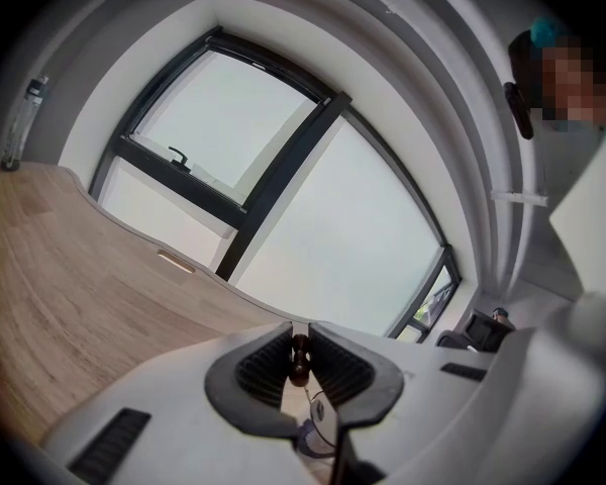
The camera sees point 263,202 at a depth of sixty-seven centimetres.
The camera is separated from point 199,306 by twenty-six centimetres.
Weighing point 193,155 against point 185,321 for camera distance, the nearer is point 185,321.
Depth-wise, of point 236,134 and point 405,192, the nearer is point 236,134.
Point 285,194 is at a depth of seventy-nine centimetres.
